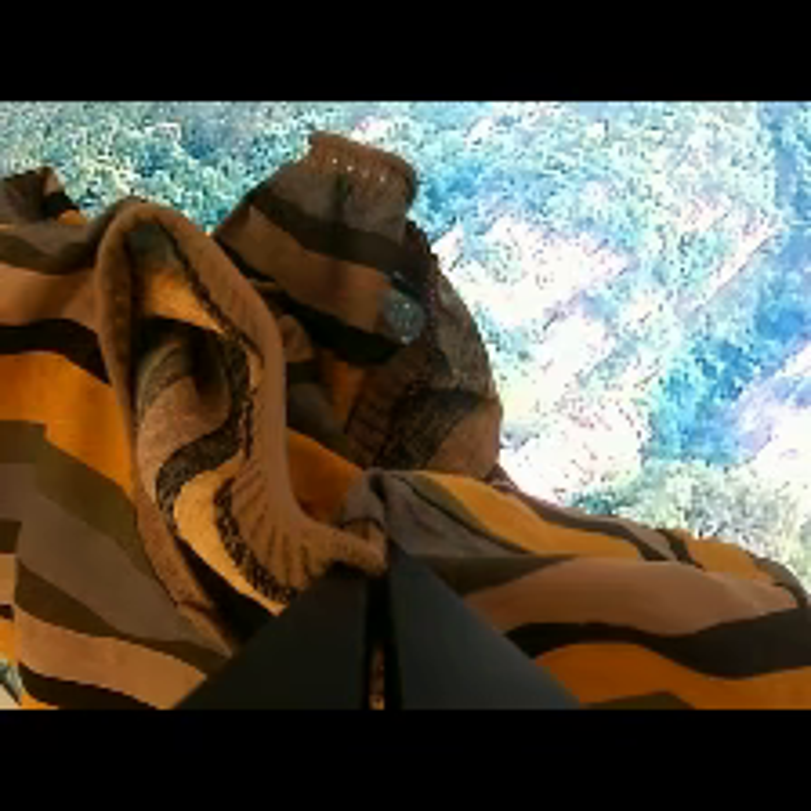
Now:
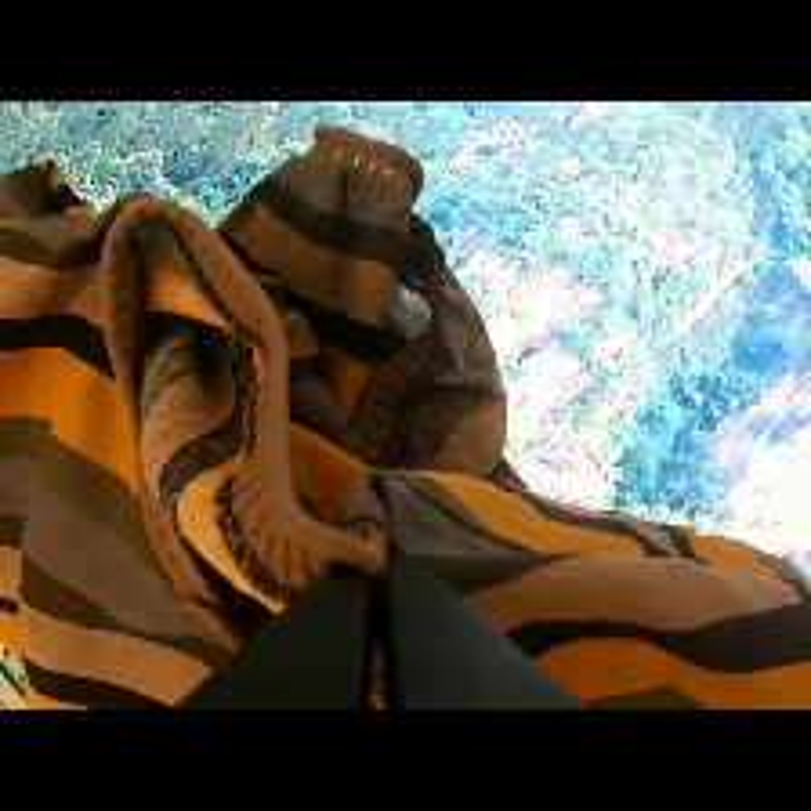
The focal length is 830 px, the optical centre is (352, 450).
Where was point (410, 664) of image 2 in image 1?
on the gripper
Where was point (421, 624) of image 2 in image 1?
on the gripper
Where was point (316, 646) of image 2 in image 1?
on the gripper
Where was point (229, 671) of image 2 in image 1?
on the gripper
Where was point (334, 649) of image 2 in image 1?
on the gripper
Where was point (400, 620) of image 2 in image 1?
on the gripper
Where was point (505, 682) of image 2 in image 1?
on the gripper
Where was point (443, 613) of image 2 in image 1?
on the gripper
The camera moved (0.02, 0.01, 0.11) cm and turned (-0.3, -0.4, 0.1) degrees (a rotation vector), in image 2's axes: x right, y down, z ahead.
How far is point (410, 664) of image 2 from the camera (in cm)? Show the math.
In image 1: it moves with the camera, so can't triangulate
Depth by eye ~ 13.8 cm
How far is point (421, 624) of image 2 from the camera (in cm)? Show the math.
In image 1: it moves with the camera, so can't triangulate
Depth by eye ~ 14.8 cm
